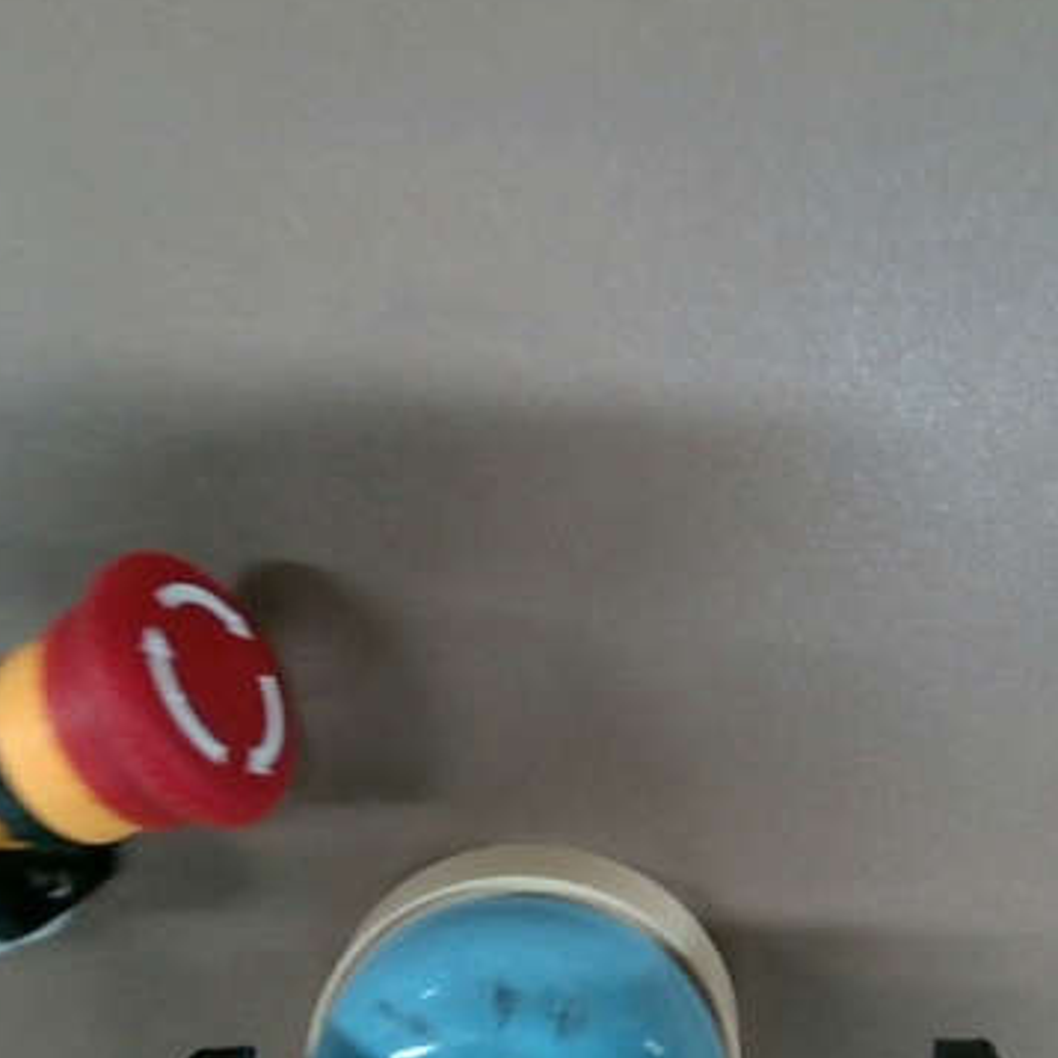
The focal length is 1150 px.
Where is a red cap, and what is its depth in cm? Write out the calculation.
Position in the image: (167, 700)
Endpoints: (88, 594), (253, 818)
Size in the image = sqrt((253 - 88)^2 + (818 - 594)^2) = 278 px
Physical size ≈ 3.5 cm
Distance = focal length * physical size / size in the image = 1150 * 3.5 / 278 = 14.5 cm
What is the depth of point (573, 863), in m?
0.171
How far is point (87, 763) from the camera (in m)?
0.141
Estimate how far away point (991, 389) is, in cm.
16.2
